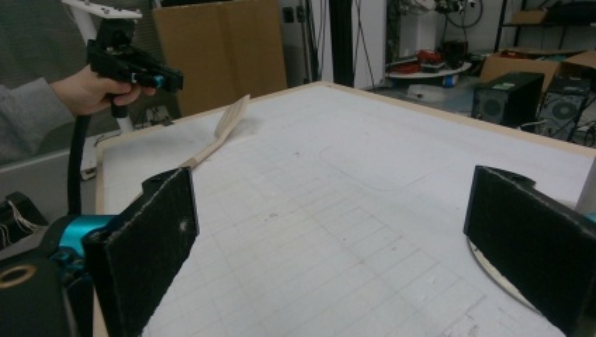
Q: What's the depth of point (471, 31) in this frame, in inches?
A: 120.5 in
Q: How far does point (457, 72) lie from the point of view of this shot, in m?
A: 2.689 m
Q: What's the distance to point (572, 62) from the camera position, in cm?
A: 192.8 cm
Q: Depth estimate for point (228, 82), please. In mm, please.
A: 1984 mm
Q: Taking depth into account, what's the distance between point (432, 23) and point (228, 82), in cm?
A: 211.1 cm
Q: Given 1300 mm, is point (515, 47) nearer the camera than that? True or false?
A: false
